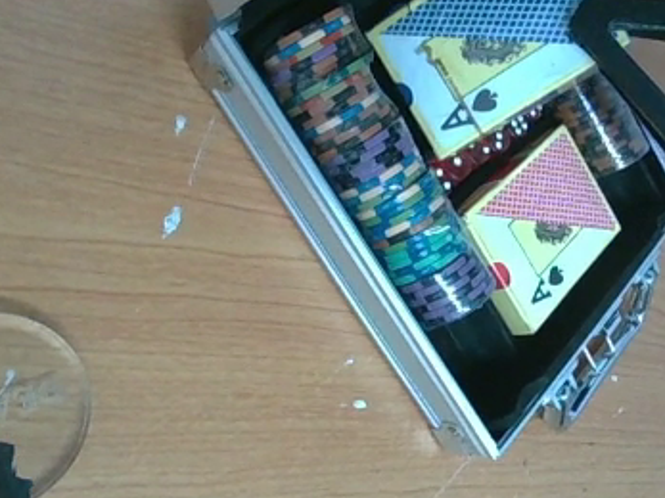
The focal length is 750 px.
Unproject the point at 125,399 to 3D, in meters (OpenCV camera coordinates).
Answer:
(-0.072, 0.052, 0.267)

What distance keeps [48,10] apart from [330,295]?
15.4 cm

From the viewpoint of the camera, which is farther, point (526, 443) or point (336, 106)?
point (526, 443)

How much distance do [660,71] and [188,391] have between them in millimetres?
372

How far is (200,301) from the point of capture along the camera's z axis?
0.287 m

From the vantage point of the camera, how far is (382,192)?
0.289 meters

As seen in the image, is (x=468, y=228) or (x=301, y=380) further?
(x=468, y=228)

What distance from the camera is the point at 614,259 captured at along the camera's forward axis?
1.240 ft

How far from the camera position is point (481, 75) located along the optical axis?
11.97 inches

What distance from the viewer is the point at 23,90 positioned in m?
0.263

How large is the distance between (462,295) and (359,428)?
0.233ft

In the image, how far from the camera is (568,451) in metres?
0.378

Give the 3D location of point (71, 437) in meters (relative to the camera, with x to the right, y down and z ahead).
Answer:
(-0.086, 0.062, 0.255)

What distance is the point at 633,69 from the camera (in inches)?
10.76

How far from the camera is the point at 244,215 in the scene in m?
0.301

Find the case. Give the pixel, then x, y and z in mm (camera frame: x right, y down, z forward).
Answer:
(338, 263), at (3, 6, 308)

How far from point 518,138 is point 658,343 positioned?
0.532 feet

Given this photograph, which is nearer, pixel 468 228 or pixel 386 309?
pixel 386 309
